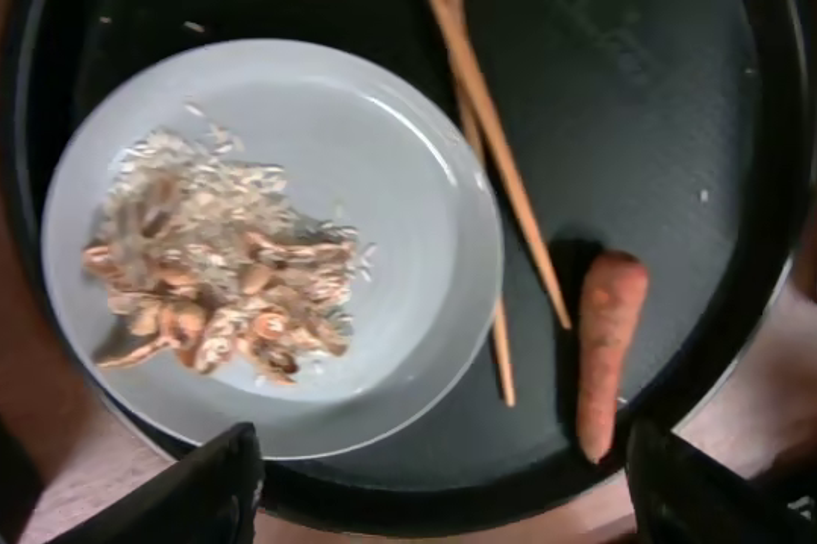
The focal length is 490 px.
After a quarter turn to the right, which edge would the big round black tray seen at (654,91) be closer to, the bottom or top?
Bottom

If the image were mirrored left to right before planning, on which side, right or left, would the big round black tray seen at (654,91) appear?
Left

